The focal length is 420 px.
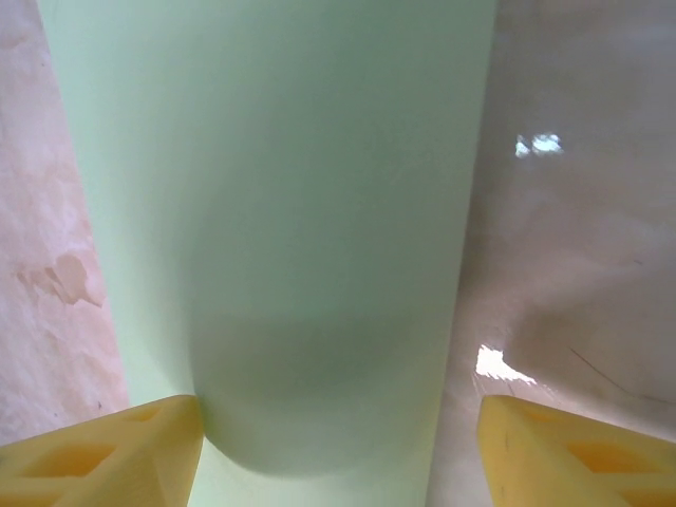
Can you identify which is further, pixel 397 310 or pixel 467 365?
pixel 467 365

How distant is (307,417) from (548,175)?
0.072 m

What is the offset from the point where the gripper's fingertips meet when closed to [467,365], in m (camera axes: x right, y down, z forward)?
(0.033, -0.007, 0.016)

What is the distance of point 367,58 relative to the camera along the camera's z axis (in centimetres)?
7.0

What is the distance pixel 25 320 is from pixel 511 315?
0.272m

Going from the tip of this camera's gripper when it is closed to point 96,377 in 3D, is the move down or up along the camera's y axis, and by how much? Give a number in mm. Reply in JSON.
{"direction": "down", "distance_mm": 29}

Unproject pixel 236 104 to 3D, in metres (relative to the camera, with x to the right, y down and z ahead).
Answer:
(-0.017, -0.026, 0.070)

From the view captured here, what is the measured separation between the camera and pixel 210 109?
70 mm

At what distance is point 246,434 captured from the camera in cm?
9.1

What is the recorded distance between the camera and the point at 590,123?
80 millimetres

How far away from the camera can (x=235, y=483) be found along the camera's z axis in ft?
0.322

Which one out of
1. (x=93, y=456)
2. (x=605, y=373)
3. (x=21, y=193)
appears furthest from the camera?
(x=21, y=193)

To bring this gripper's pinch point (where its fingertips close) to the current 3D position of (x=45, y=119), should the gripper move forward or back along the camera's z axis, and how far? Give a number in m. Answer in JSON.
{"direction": "forward", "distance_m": 0.076}

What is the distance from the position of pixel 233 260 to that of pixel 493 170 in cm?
5.9

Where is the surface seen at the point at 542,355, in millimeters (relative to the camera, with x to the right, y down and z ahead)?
(48, 23, 98)

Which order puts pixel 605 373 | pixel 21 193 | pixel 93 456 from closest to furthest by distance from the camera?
pixel 93 456 → pixel 605 373 → pixel 21 193

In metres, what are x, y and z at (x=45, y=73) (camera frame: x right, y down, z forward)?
(-0.114, -0.072, 0.160)

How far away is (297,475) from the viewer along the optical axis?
0.313 ft

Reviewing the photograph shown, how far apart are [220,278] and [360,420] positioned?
4.4 cm

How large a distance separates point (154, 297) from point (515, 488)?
0.081 meters

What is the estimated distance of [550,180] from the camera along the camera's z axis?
0.282ft

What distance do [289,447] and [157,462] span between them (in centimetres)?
2.9

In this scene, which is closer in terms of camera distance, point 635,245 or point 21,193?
point 635,245

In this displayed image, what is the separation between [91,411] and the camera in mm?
239

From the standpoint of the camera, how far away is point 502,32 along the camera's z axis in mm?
82

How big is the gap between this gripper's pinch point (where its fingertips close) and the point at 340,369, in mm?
15
